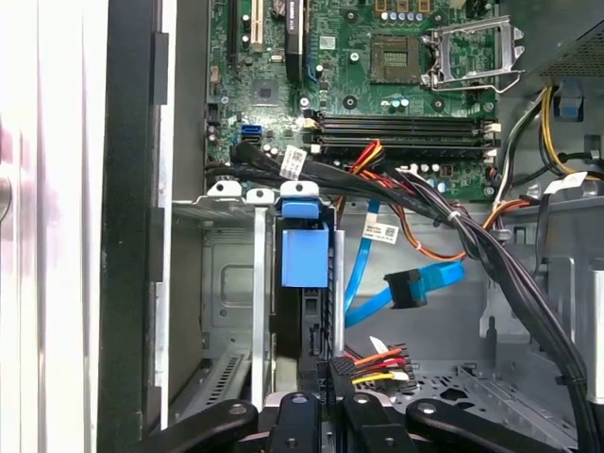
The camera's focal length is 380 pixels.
camera depth of point column 67, row 360: 0.33 m.
the disk seen at column 306, row 258 camera depth: 0.17 m.
point column 582, row 15 observed depth: 0.23 m.
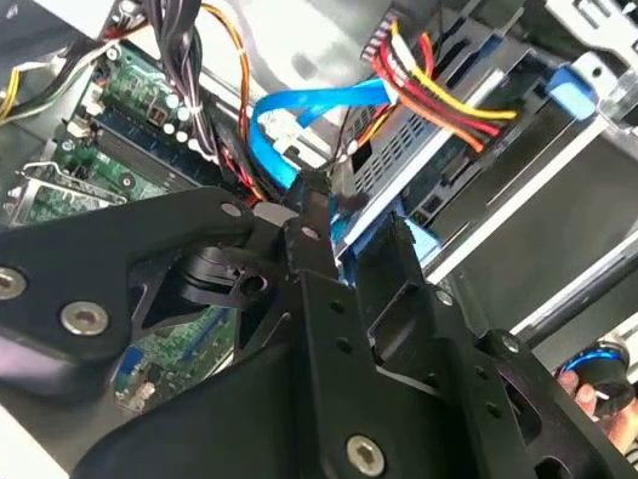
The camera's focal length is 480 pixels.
camera depth of point column 265, row 47: 0.30 m.
point column 90, row 401 camera depth: 0.07 m.
point column 545, row 53 observed depth: 0.17 m.
